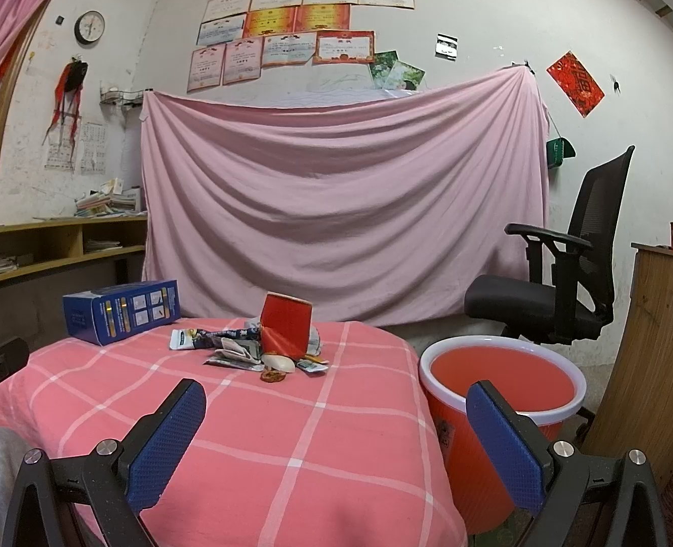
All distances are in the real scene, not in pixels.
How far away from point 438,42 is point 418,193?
807mm

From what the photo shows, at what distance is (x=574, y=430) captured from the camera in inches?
32.10

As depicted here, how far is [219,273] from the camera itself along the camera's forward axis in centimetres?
126.8

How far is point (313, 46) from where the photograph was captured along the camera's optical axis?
3.846ft

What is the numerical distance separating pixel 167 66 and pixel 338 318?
1621mm

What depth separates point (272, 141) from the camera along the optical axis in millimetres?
1197

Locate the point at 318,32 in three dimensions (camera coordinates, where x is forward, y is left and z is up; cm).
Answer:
(115.6, 8.1, 116.2)

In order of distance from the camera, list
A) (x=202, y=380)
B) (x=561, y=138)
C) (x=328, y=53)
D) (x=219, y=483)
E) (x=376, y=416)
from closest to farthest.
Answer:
(x=219, y=483) < (x=376, y=416) < (x=202, y=380) < (x=561, y=138) < (x=328, y=53)

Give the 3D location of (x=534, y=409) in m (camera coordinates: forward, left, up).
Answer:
(0.427, -0.352, -0.233)

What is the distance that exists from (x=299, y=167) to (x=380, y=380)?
107.2 cm

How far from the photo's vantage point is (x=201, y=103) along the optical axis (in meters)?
1.17

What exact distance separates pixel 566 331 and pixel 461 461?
18.94 inches

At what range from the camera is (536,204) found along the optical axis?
1.12 metres

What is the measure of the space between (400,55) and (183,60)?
1.11 meters

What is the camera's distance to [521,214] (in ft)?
3.77

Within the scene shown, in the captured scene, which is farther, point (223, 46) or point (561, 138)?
point (223, 46)

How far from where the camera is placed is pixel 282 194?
48.33 inches

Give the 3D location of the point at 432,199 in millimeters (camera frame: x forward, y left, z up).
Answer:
(1200, -389, 303)

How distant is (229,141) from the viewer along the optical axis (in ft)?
3.98

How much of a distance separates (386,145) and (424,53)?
552 millimetres

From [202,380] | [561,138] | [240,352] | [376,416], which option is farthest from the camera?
[561,138]

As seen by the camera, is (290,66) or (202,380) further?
(290,66)

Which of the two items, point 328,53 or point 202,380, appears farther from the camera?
point 328,53
